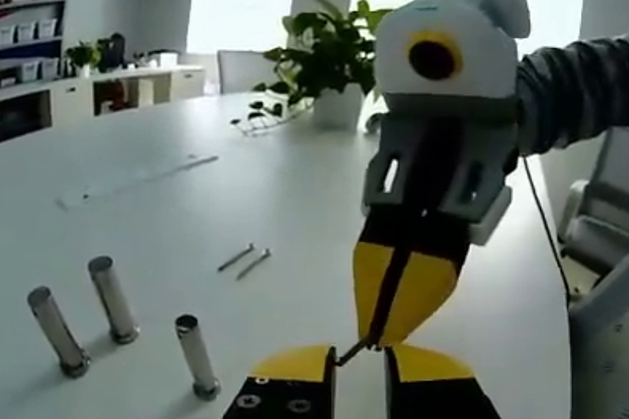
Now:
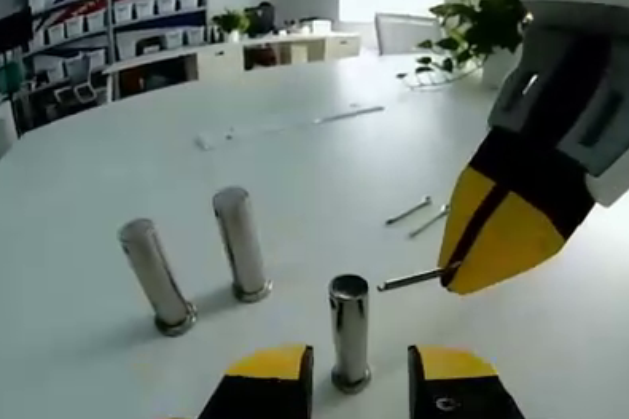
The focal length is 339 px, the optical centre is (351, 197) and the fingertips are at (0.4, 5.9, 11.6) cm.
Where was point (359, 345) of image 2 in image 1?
[203, 363]
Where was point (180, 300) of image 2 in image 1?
[76, 348]
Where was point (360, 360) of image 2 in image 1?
[208, 375]
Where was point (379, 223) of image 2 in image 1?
[215, 270]
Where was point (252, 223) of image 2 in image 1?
[119, 283]
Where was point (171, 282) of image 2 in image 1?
[68, 334]
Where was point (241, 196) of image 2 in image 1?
[108, 264]
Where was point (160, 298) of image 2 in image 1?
[63, 348]
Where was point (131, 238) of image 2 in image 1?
[37, 303]
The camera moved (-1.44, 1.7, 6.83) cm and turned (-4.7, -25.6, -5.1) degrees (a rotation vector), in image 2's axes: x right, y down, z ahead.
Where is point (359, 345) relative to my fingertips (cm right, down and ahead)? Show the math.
Match in image 1: (203, 363)
Lens distortion: too large to triangulate
Estimated depth ≈ 12.3 cm
Right of the camera ≈ 0.3 cm
Down from the camera ≈ 5.7 cm
Offset = (right, down, depth) - fingertips = (0.3, 5.7, 12.3) - (0.4, 5.9, 11.6) = (-0.1, -0.2, 0.7) cm
Between the fingers? maybe
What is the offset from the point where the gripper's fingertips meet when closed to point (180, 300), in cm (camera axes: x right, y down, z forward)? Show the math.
Match in image 1: (76, 348)
Lens distortion: too large to triangulate
Estimated depth ≈ 16.1 cm
Right of the camera ≈ -9.3 cm
Down from the camera ≈ 5.6 cm
Offset = (right, down, depth) - fingertips = (-9.3, 5.6, 16.1) - (0.4, 5.9, 11.6) = (-9.7, -0.3, 4.5) cm
Between the fingers? no
